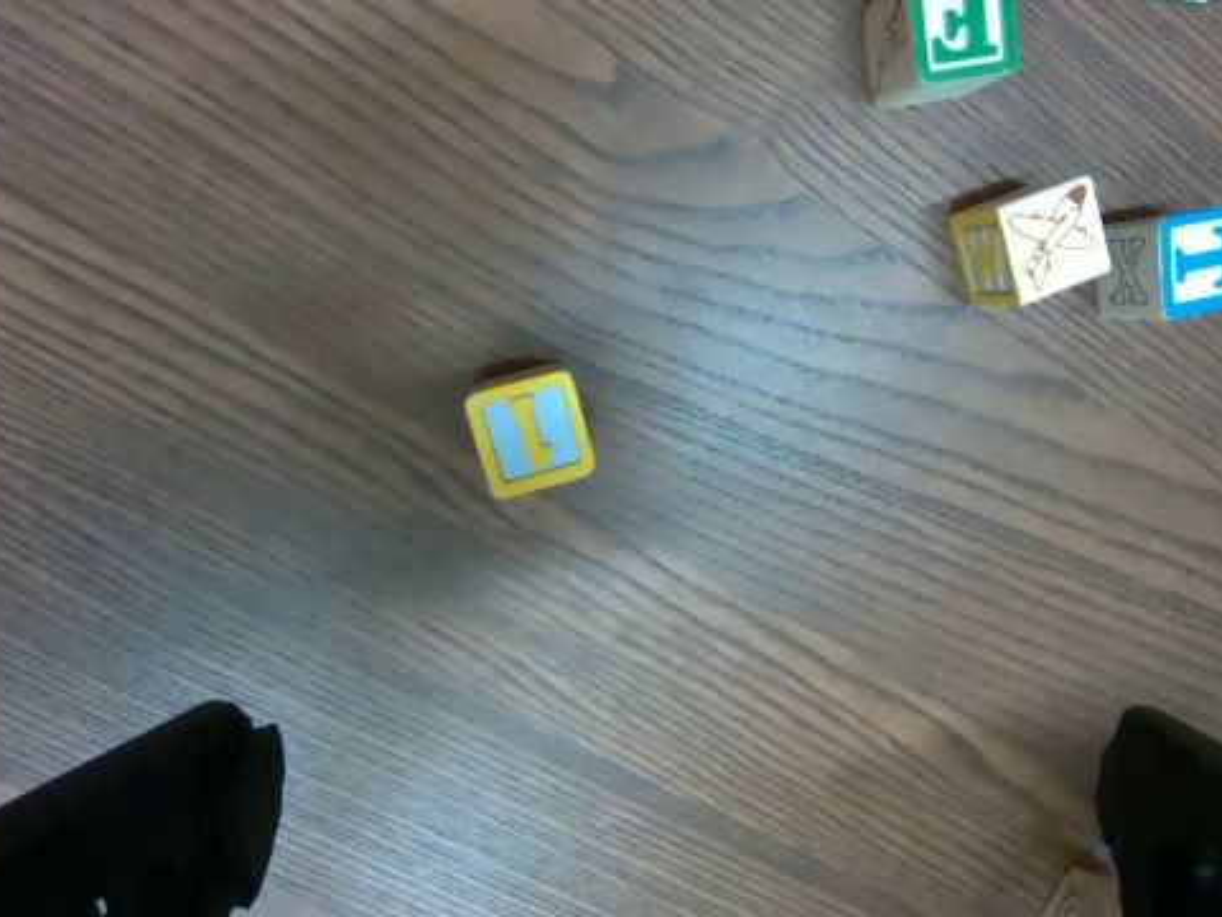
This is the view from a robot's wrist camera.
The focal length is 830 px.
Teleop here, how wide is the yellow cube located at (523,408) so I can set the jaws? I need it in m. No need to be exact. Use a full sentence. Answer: The yellow cube located at (523,408) has a width of 0.03 m.
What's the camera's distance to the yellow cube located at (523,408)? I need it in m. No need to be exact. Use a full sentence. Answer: Relative to the camera, the yellow cube located at (523,408) sits at a depth of 0.22 m.
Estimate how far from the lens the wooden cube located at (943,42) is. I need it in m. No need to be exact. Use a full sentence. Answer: The estimated depth of the wooden cube located at (943,42) from the camera is 0.22 m.
